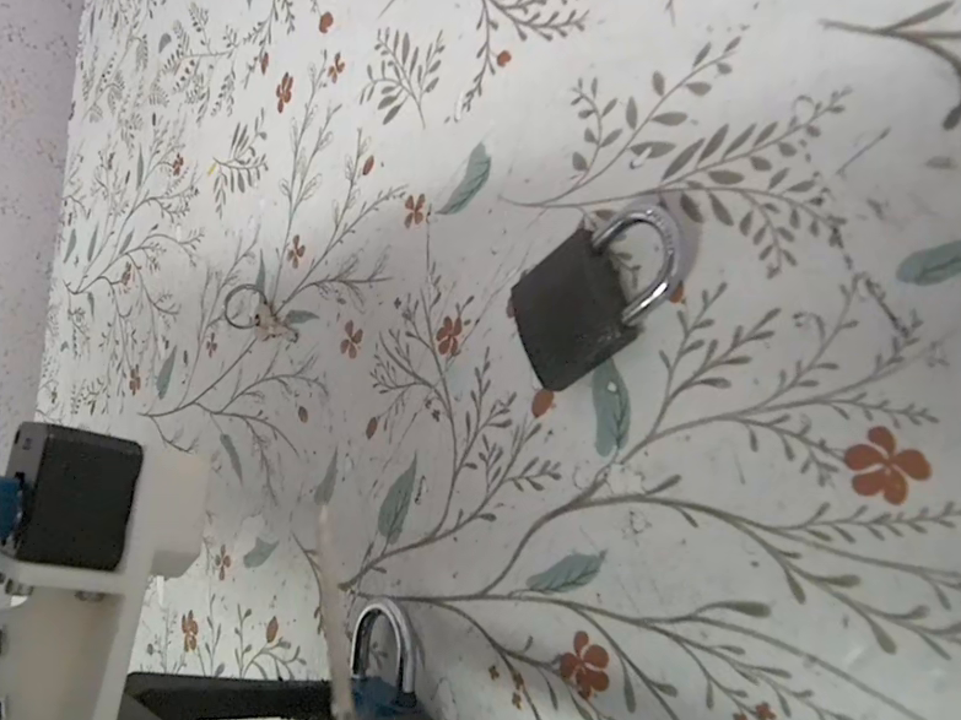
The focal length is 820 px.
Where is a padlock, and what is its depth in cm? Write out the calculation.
Position in the image: (576, 314)
Opposite edges: (558, 247), (637, 334)
Span in the image = √((637 - 558)² + (334 - 247)²) = 118 px
Real span ≈ 3.0 cm
Distance = focal length × real span / span in the image = 820 × 3.0 / 118 = 20.8 cm
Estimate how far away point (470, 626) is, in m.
0.249
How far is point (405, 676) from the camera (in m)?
0.268
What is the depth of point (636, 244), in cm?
21.5
